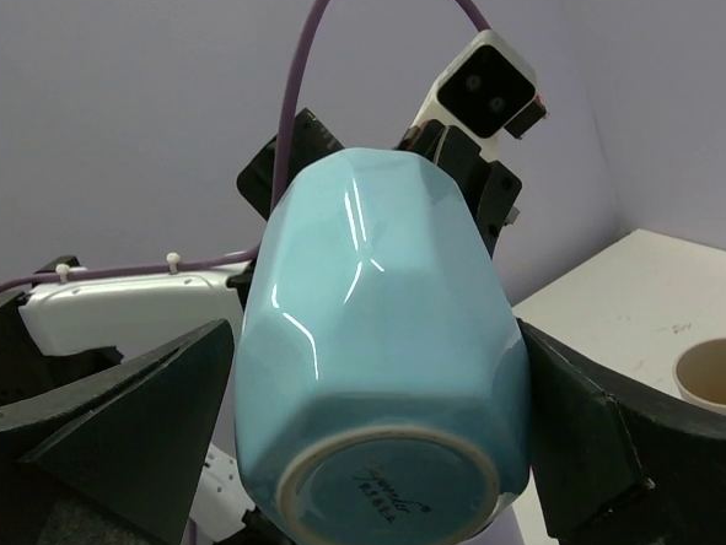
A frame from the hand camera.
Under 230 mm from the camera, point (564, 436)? yes
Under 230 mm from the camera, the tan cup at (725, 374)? no
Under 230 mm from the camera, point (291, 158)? no
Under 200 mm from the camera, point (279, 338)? yes
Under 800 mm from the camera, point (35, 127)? yes
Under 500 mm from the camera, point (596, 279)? no
